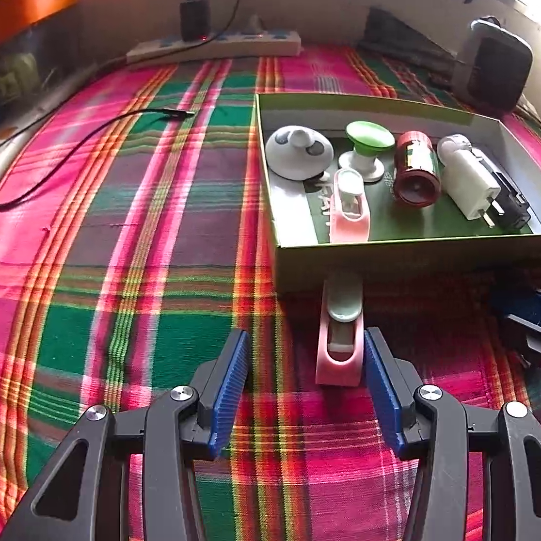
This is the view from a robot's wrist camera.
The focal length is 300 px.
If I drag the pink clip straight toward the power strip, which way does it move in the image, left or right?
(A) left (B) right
A
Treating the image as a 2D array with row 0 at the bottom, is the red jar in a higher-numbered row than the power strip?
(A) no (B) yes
A
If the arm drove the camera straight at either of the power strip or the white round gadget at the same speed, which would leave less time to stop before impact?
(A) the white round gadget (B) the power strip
A
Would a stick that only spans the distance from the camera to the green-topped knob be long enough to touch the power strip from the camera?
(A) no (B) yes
A
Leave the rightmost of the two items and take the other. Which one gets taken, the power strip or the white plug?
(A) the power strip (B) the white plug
A
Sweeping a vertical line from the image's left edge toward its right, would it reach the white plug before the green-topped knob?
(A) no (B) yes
A
